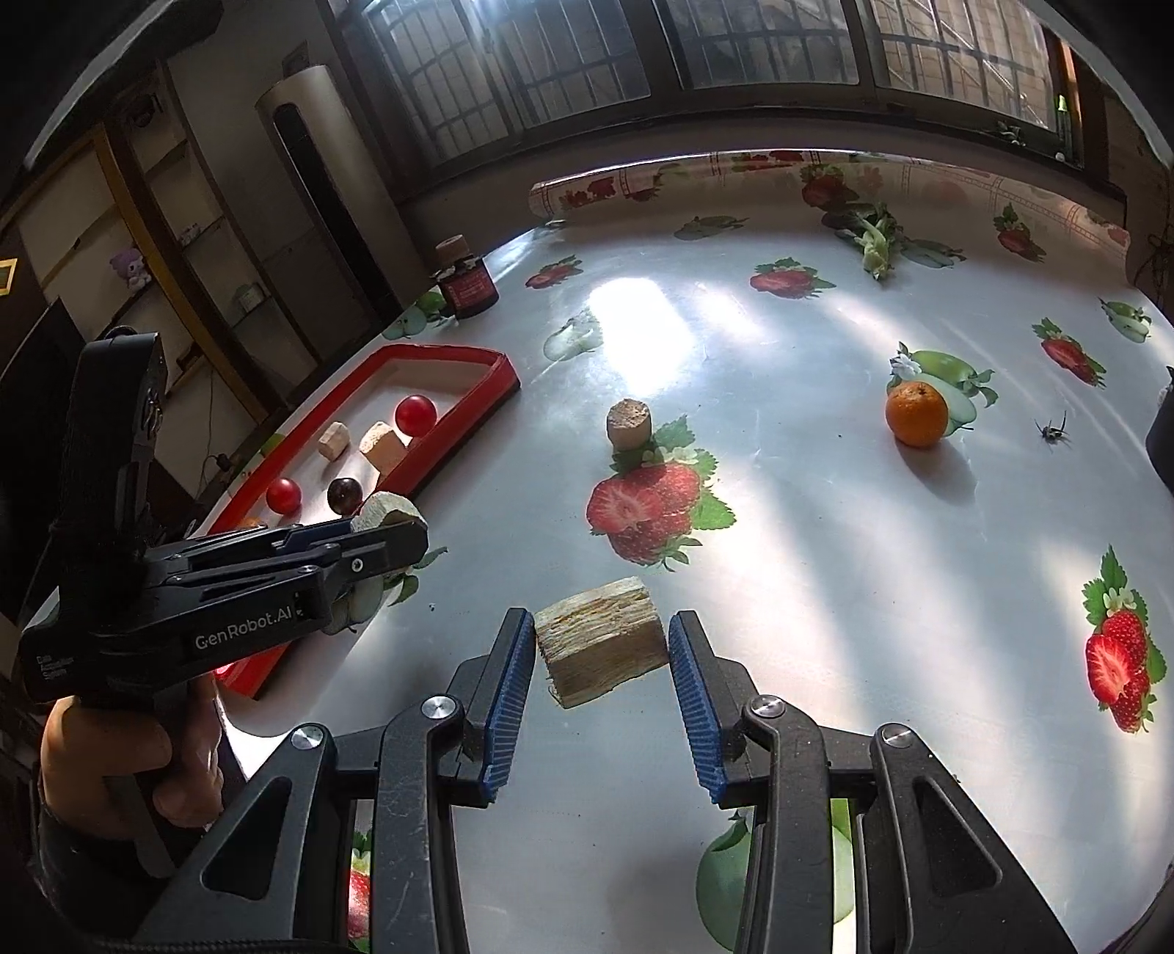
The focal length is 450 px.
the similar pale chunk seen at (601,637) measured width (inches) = 1.2
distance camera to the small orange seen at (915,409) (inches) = 7.2
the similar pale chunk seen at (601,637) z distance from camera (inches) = 4.5
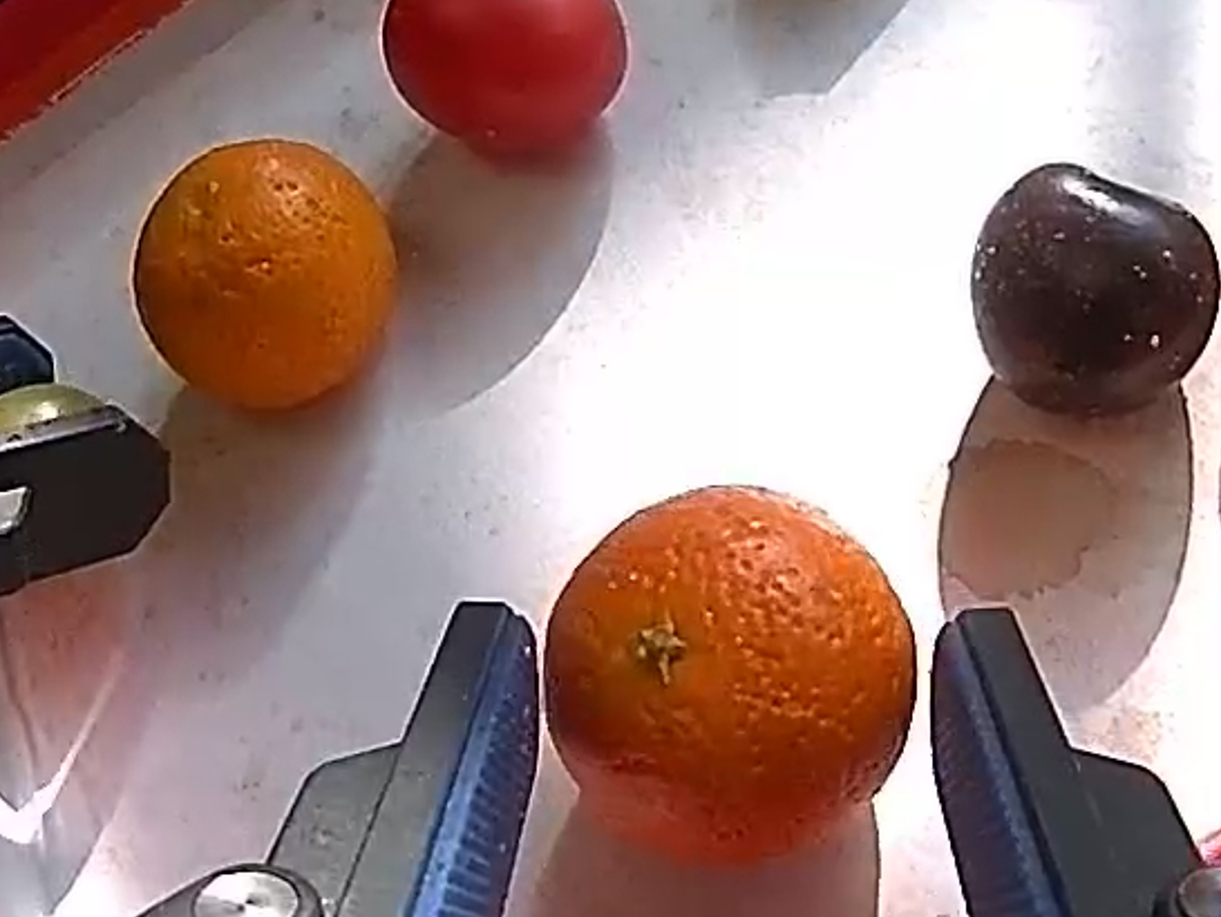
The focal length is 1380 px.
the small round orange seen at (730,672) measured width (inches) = 1.3
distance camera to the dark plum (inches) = 5.5
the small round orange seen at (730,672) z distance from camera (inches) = 4.5
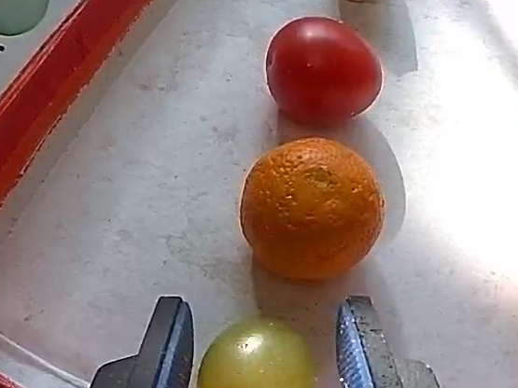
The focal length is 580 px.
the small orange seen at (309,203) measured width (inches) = 1.3
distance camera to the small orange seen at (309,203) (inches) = 5.1
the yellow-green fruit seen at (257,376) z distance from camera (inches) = 4.2
